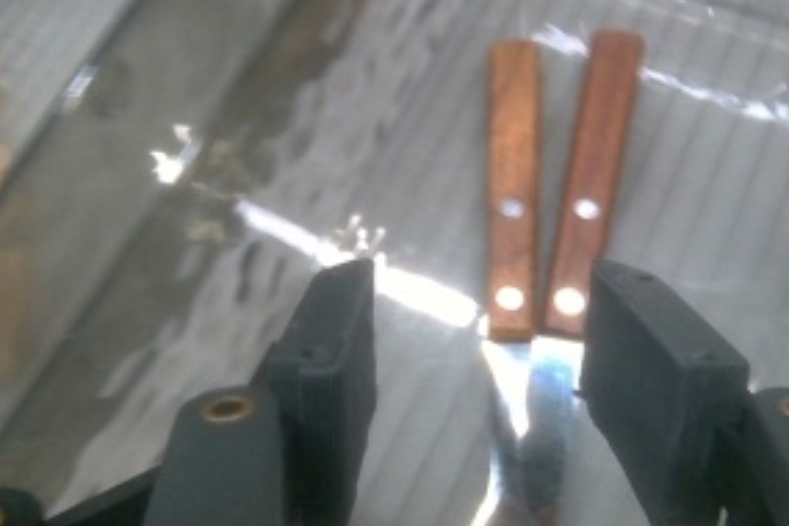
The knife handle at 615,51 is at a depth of 18.8 cm.
